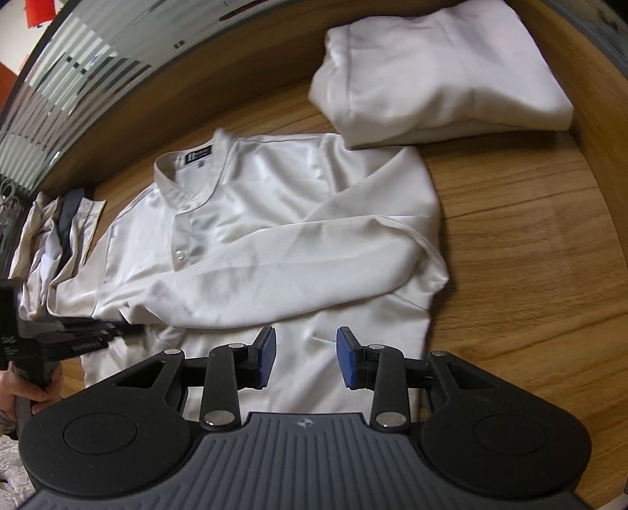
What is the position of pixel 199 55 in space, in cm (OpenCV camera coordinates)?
(-16.5, -30.1, 31.2)

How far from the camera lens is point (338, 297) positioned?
0.23 meters

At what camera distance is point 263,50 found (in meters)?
0.32

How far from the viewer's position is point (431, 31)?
20.1cm

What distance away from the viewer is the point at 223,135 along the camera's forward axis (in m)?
0.35

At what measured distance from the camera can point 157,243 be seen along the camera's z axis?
0.36m

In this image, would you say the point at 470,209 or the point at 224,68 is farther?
the point at 224,68

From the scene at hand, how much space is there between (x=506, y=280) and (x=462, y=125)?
145 millimetres

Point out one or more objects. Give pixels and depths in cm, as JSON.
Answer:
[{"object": "cream shirt", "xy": [251, 220], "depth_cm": 29.9}, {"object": "wooden table", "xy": [518, 235], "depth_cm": 20.4}, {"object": "folded cream garment", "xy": [440, 75], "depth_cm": 19.6}]

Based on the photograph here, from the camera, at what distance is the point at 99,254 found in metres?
0.40

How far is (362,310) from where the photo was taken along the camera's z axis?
0.756ft

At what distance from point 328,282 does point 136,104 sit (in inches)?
16.55

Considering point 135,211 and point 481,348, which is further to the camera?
point 135,211

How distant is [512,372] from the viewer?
0.18m

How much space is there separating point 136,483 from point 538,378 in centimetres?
25.1

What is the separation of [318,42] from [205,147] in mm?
224

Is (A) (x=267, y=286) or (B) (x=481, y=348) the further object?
(A) (x=267, y=286)

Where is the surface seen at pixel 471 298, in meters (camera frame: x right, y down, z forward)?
(0.125, 0.026, 0.207)
